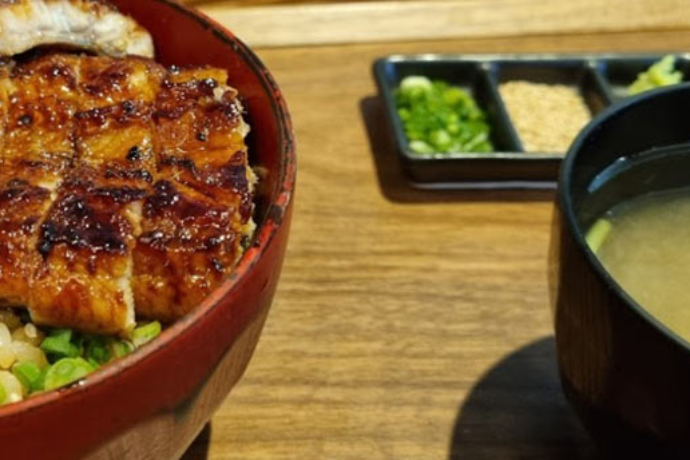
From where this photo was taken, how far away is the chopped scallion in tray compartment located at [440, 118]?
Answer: 14.3 in, roughly.
